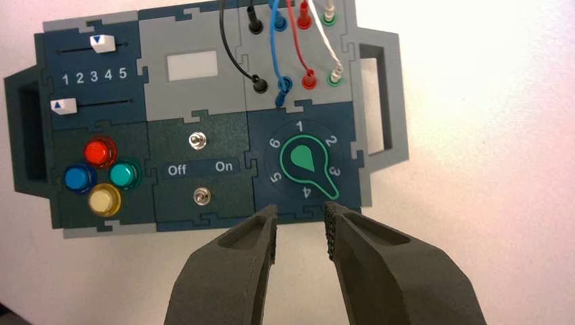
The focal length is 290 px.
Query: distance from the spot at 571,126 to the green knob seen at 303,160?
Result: ~33.3 cm
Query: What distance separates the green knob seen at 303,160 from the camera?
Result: About 25.0 cm.
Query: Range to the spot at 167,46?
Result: Close to 27.9 cm.
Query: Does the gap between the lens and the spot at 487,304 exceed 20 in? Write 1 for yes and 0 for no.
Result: 0
